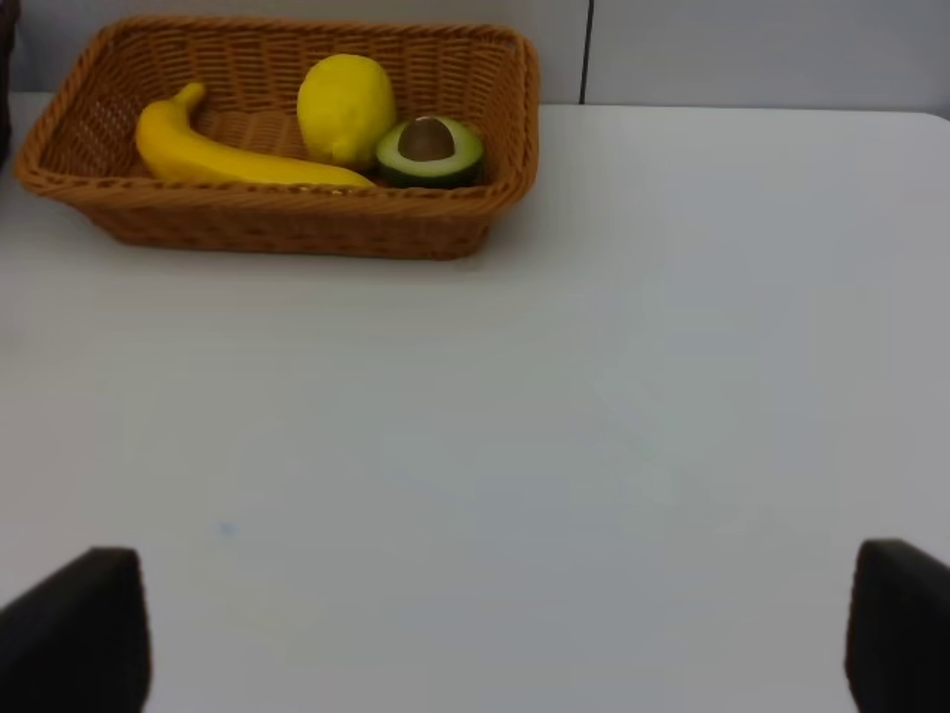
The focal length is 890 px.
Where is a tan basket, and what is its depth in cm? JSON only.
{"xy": [284, 229], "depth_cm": 52.2}
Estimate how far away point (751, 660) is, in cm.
37.6
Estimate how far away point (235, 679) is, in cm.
37.1
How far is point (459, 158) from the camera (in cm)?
53.3
